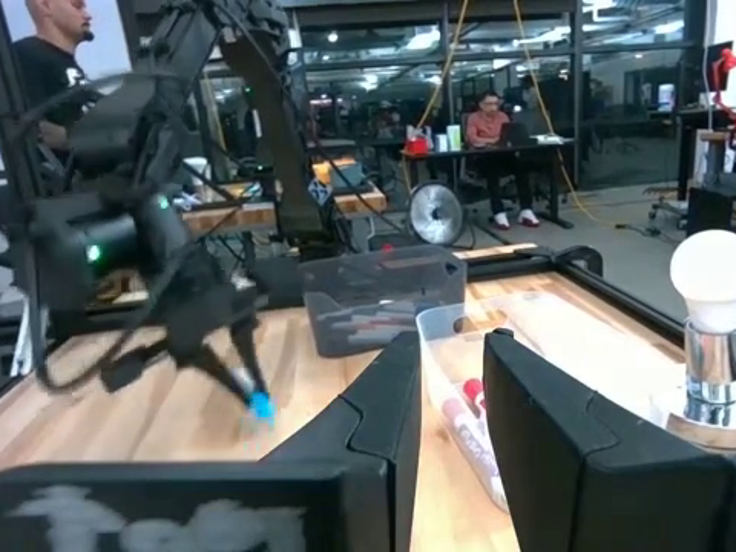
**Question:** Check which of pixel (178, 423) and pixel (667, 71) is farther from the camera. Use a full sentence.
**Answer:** Of pixel (178, 423) and pixel (667, 71), the one farther from the camera is pixel (667, 71).

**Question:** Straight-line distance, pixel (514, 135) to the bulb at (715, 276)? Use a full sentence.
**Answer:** Going straight from pixel (514, 135) to the bulb at (715, 276) covers 352 cm.

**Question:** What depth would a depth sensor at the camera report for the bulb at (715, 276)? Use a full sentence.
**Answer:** By my estimate, the bulb at (715, 276) is 33 cm from the camera.

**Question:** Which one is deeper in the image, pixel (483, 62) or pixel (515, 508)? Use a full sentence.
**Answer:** Of the pair pixel (515, 508) and pixel (483, 62), the one farther out is pixel (483, 62).

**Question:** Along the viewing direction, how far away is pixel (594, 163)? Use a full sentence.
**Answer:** Pixel (594, 163) is at a depth of 422 cm.

